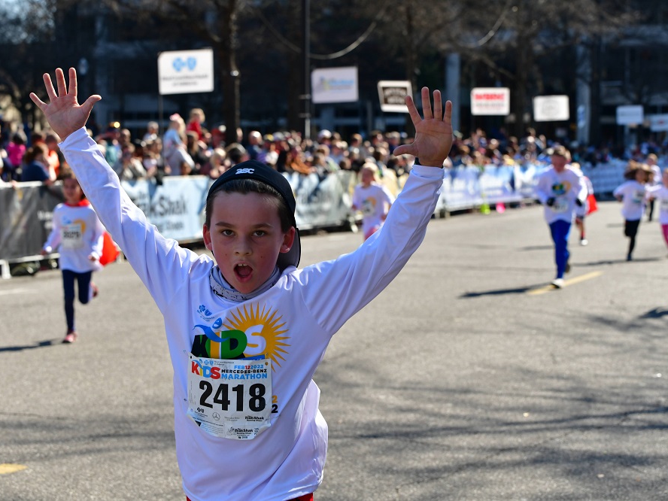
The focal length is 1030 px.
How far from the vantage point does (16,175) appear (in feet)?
57.1

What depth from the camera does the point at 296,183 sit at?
68.8 ft

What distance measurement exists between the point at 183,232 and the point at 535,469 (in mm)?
12884

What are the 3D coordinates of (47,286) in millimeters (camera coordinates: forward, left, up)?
(13592, 3812, -475)

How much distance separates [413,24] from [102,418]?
29.9 m

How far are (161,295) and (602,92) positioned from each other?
69.1 meters

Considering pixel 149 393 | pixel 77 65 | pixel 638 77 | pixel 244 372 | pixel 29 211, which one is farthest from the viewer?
pixel 638 77

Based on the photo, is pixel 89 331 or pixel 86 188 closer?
pixel 86 188

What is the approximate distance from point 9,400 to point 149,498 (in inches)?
97.3

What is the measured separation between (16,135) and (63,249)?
9239mm

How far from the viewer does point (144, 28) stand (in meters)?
52.2

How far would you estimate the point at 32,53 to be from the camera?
43335 millimetres

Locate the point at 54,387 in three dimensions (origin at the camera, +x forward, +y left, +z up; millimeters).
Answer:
(7637, 2085, -1025)

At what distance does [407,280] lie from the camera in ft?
46.3

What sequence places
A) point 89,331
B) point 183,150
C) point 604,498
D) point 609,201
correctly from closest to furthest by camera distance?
point 604,498, point 89,331, point 183,150, point 609,201

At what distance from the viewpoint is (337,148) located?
80.2 feet

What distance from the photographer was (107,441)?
619 centimetres

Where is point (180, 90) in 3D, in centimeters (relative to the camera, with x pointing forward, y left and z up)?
(1942, 290, 303)

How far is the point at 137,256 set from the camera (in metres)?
3.14

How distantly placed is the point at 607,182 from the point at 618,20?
656cm

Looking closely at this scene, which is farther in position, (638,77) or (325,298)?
(638,77)

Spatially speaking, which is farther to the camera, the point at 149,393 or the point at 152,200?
the point at 152,200

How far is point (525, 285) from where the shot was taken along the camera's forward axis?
1360 centimetres
